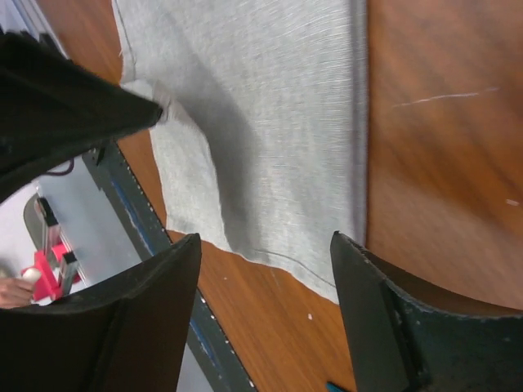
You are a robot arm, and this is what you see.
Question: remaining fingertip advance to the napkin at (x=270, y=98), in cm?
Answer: 11.5cm

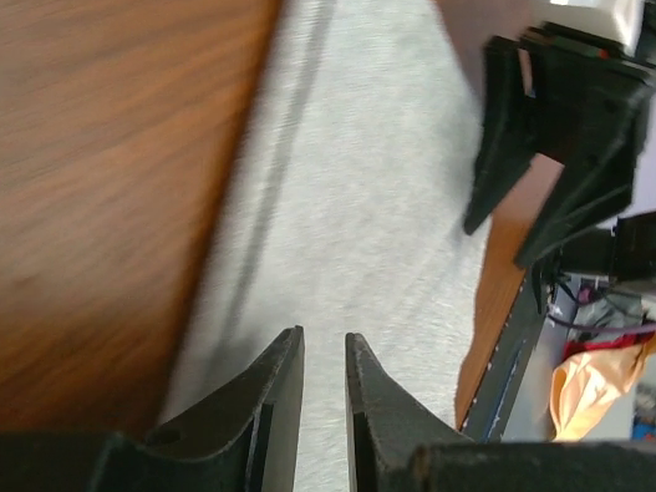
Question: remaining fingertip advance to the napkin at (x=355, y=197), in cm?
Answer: 7.7cm

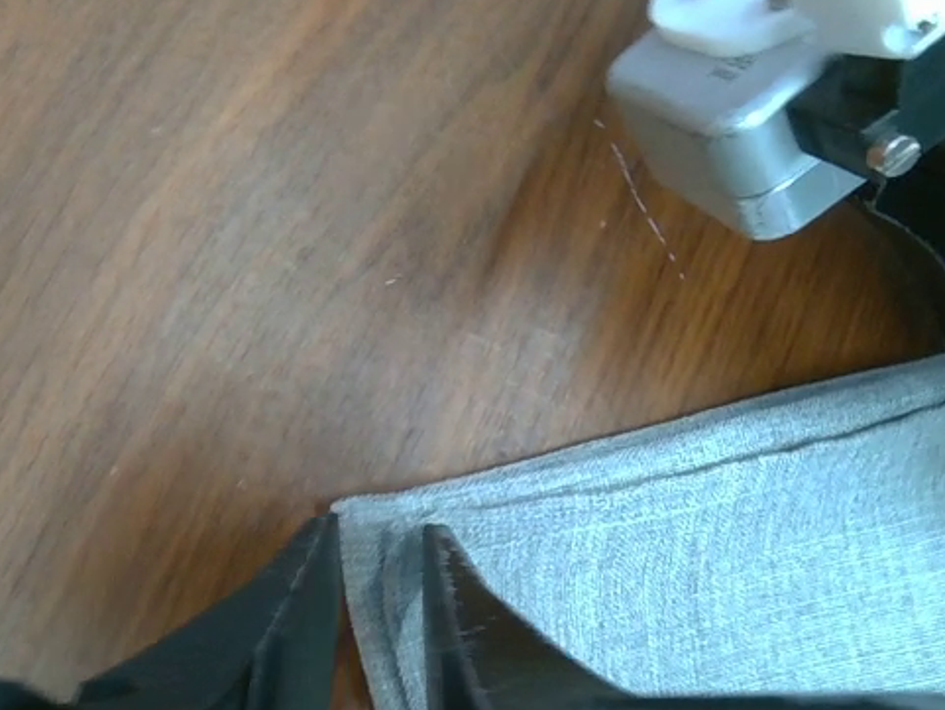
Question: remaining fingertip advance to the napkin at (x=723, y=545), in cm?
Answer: 1.9cm

